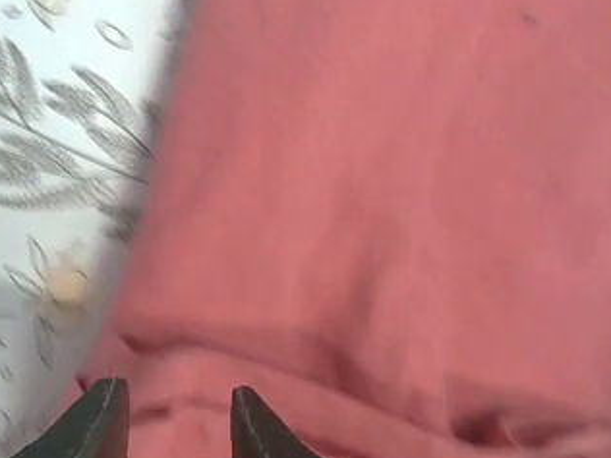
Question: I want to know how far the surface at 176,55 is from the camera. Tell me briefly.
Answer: The camera is 188 millimetres from the surface at 176,55.

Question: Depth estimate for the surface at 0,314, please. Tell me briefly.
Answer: It's about 172 millimetres away.

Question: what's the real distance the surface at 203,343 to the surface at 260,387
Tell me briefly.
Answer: Best guess: 20 millimetres.

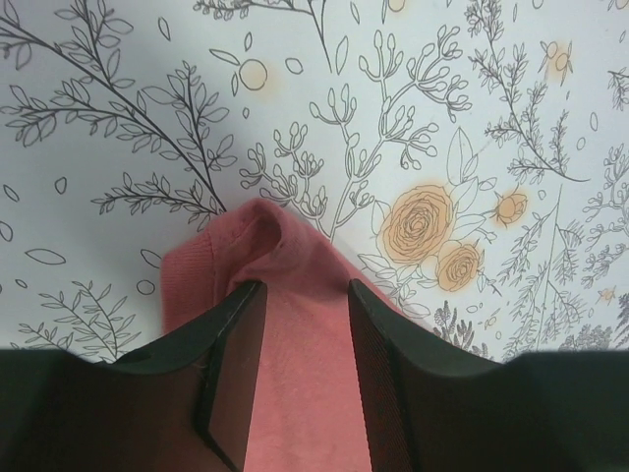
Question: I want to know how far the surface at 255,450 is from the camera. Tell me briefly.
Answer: The camera is 186 millimetres from the surface at 255,450.

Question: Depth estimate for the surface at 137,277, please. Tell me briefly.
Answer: It's about 133 millimetres away.

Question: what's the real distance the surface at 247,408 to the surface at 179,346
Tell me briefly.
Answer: Best guess: 44 millimetres.

